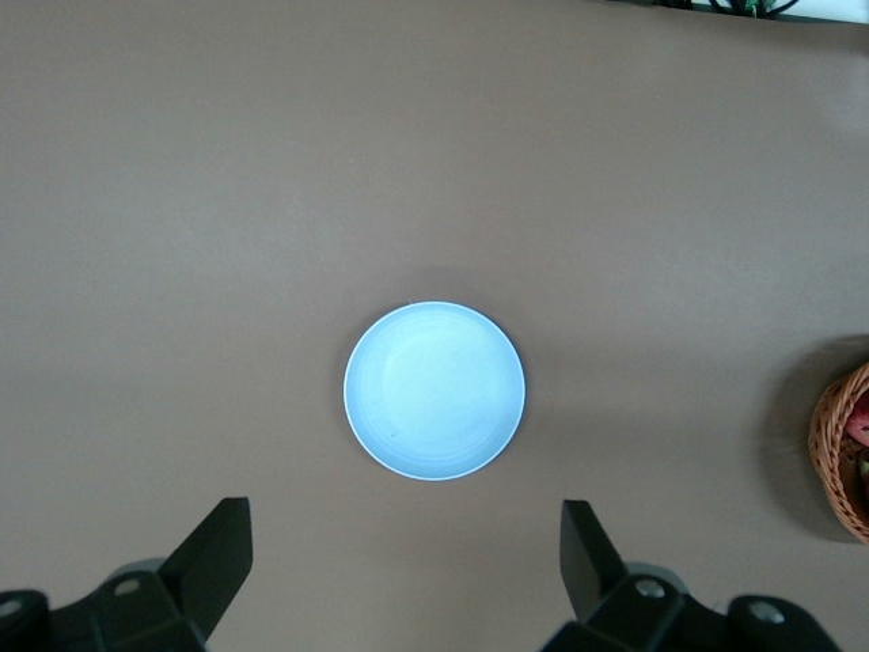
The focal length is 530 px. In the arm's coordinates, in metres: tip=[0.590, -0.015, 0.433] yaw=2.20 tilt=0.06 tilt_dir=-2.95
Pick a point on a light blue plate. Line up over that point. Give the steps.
Light blue plate: pixel (432, 381)
Spot straight below the gripper: (421, 373)
Error right in the picture ≈ 0.012 m
Error up in the picture ≈ -0.009 m
Picture right, in the arm's axes = (cos(yaw), sin(yaw)) = (cos(2.20), sin(2.20)) = (-0.589, 0.808)
Picture up, in the arm's axes = (-sin(yaw), cos(yaw)) = (-0.808, -0.589)
Move = error right × picture right + error up × picture up = 0.012 × (-0.589, 0.808) + (-0.009) × (-0.808, -0.589) = (0.000, 0.015) m
Goal = tip + move = (0.590, -0.015) + (0.000, 0.015) = (0.590, 0.000) m
Length of the move = √(0.000² + 0.015²) = 0.015 m
Lined up before moving (within 0.02 m)? 0.015 < 0.02, so yes
